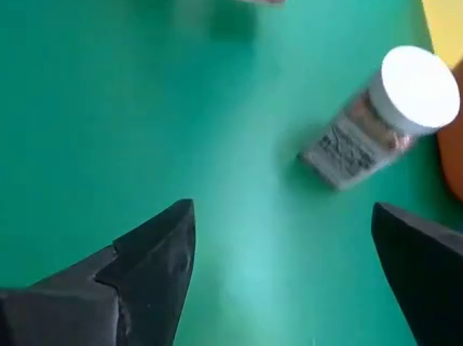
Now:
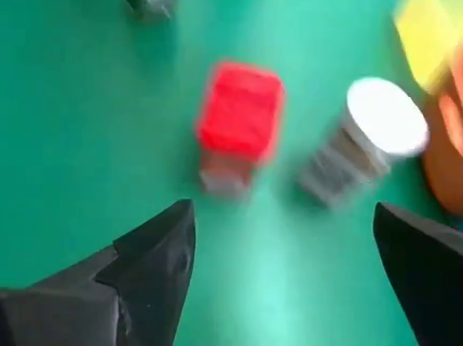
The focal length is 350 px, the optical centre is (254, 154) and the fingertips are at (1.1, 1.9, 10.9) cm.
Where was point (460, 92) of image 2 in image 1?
out of view
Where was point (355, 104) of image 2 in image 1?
[389, 73]
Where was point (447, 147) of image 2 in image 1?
out of view
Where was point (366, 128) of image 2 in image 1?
[396, 100]
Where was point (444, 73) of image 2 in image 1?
out of view
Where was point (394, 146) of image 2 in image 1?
[428, 120]
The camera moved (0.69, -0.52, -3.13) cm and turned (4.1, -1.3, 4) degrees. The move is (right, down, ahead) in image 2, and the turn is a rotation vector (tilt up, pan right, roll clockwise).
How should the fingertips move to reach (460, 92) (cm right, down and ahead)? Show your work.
Same point in image 1: out of view, so can't triangulate
Depth ≈ 27.6 cm
Right of the camera ≈ 16.4 cm
Down from the camera ≈ -5.0 cm
From the fingertips = (right, down, depth) − fingertips = (16.4, -5.0, 27.6) − (1.1, 1.9, 10.9) = (15.3, -6.9, 16.7) cm
Would the fingertips close on that exact spot? no
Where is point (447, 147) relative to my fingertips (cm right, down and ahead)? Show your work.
Same point in image 1: out of view, so can't triangulate
Depth ≈ 29.2 cm
Right of the camera = (x − centre x) × depth / focal length = (447 − 254) × 29.2 / 350 = 16.1 cm
Down from the camera = (y − centre y) × depth / focal length = (147 − 154) × 29.2 / 350 = -0.6 cm
From the fingertips = (right, down, depth) − fingertips = (16.1, -0.6, 29.2) − (1.1, 1.9, 10.9) = (15.0, -2.5, 18.3) cm
Would the fingertips close on that exact spot? no
